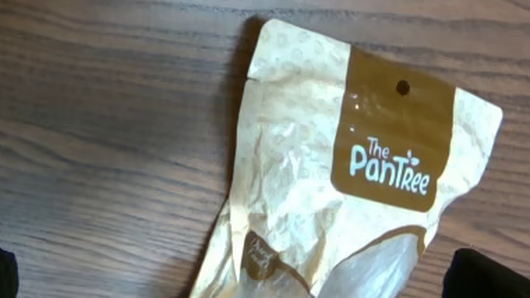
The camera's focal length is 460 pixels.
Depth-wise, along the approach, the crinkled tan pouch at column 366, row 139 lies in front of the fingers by 10.5 cm.
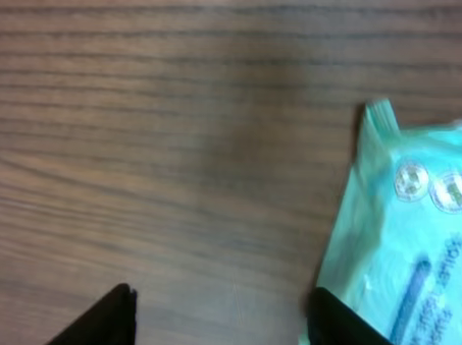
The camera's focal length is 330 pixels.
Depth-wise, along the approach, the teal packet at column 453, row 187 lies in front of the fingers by 4.7 cm.
